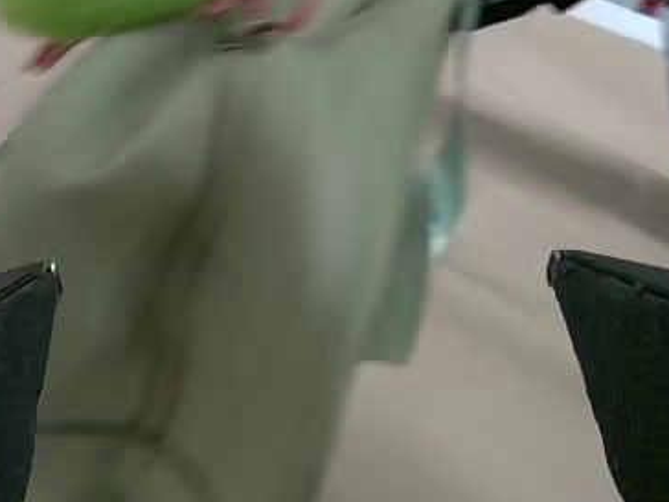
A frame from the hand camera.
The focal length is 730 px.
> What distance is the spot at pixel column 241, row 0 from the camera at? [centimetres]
15.9
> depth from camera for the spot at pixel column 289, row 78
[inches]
5.9
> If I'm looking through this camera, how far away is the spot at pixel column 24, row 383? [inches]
3.4
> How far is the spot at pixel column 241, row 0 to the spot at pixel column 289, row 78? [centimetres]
2.5
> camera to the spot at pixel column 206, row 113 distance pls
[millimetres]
148
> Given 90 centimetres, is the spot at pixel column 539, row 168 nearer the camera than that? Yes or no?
yes
